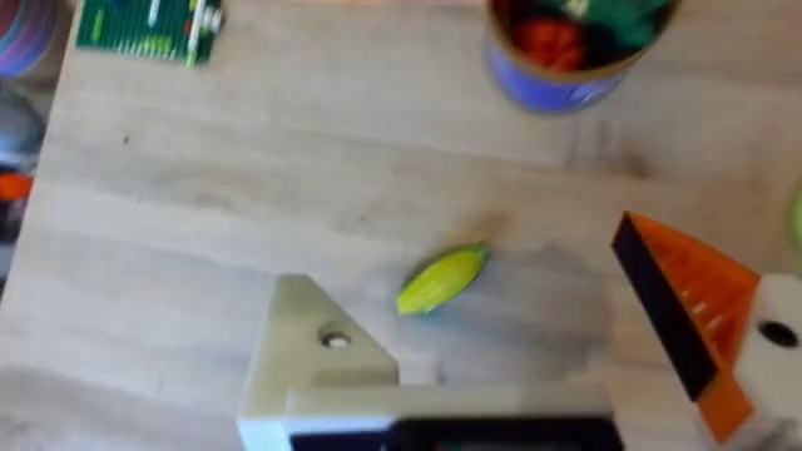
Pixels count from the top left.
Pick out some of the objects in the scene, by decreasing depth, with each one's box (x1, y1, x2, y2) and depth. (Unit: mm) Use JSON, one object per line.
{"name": "purple round container", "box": [0, 0, 56, 76], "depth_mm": 571}
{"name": "green circuit board", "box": [76, 0, 222, 66], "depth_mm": 513}
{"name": "yellow toy vegetable", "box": [397, 243, 490, 314], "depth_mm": 402}
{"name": "purple round container", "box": [486, 0, 648, 114], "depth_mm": 386}
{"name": "orange object", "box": [515, 19, 584, 71], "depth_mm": 382}

